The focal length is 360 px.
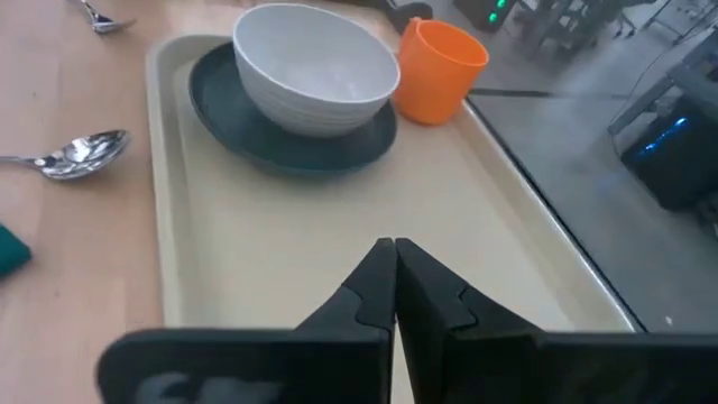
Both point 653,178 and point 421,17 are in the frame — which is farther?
point 653,178

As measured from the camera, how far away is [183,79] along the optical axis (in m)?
0.36

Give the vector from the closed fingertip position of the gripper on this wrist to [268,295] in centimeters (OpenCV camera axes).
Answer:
(-7.3, 4.9, 14.3)

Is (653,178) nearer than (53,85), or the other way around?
(53,85)

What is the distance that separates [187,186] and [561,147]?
101.78 inches

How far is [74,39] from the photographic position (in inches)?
13.75

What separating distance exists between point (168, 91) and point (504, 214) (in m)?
0.35

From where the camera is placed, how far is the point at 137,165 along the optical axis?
0.936 feet

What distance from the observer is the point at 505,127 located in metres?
2.30

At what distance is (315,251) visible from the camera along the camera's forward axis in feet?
0.94

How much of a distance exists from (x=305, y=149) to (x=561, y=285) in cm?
27.6

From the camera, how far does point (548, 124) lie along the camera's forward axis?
8.265 feet

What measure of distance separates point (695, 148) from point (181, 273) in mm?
2970

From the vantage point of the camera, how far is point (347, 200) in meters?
0.33

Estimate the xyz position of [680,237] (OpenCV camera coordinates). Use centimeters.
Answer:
(193.6, 23.1, 214.4)

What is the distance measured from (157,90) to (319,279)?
215mm

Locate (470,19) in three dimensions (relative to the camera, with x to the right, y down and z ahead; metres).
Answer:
(1.023, -1.631, 3.263)

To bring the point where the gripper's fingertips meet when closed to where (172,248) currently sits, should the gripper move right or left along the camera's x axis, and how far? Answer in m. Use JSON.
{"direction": "left", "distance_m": 0.129}

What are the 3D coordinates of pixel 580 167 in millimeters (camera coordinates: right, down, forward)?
(1421, -200, 2289)

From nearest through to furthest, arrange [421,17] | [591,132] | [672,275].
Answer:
[421,17], [672,275], [591,132]

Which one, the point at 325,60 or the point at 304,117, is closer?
the point at 304,117

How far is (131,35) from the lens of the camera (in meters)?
0.38

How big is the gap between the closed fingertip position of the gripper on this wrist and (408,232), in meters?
0.22

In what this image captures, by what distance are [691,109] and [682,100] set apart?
9.4 centimetres

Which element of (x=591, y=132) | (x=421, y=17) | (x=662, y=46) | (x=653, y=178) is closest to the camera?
(x=421, y=17)

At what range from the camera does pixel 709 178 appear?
213.2 centimetres

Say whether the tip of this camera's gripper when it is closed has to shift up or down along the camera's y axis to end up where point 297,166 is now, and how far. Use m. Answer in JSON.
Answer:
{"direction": "up", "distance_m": 0.047}
